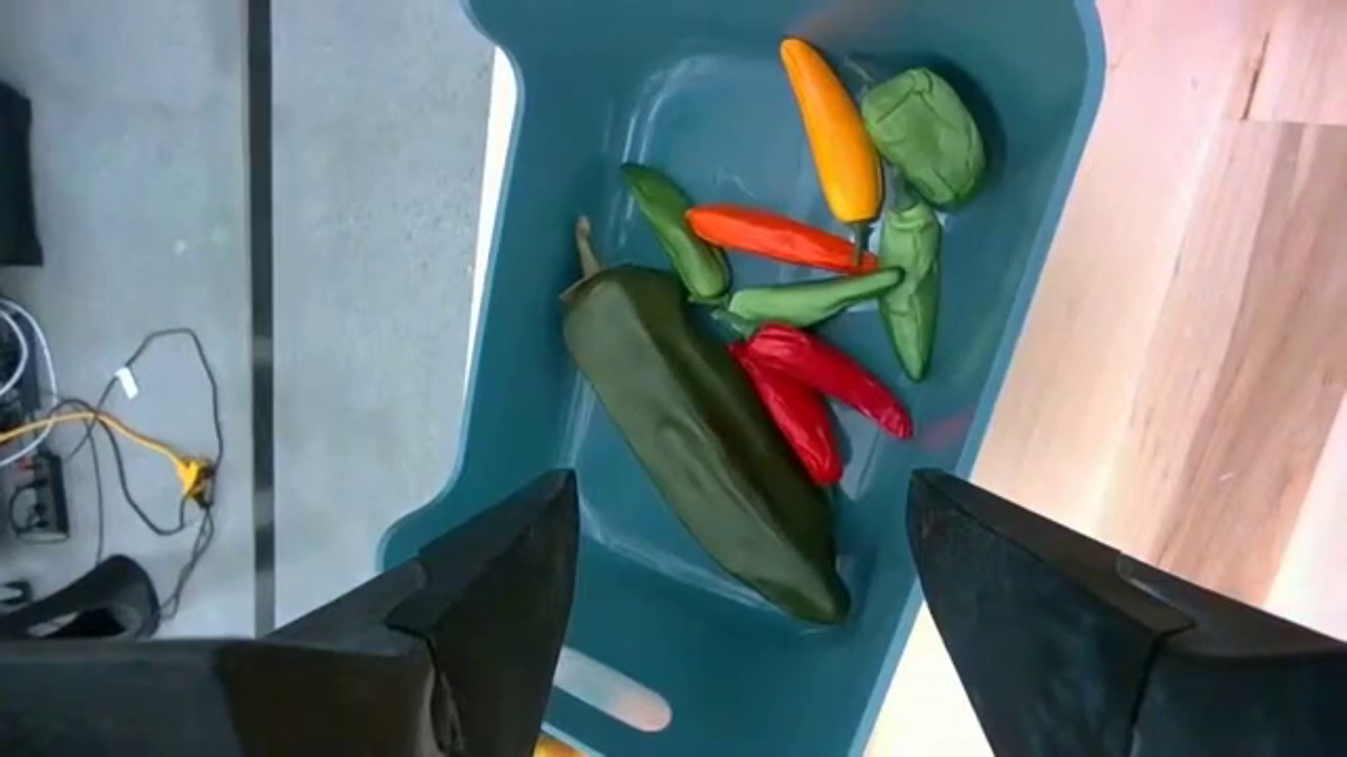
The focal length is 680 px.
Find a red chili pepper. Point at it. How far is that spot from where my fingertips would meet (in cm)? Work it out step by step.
Where the fingertips would meet: pixel (744, 505), depth ~ 11.0 cm
Red chili pepper: pixel (783, 348), depth ~ 20.4 cm
Forward = object depth - fingertip depth = 20.4 - 11.0 = 9.4 cm
Right of the fingertips ~ 2.1 cm
Down from the fingertips ~ -3.0 cm
Straight-line distance = sqrt(forward**2 + right**2 + down**2) = sqrt(9.4**2 + 2.1**2 + (-3.0)**2) = 10.1 cm
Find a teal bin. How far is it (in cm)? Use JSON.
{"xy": [653, 76], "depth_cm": 21.6}
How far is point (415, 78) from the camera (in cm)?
123.6
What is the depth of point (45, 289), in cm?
177.4
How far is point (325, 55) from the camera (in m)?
1.307
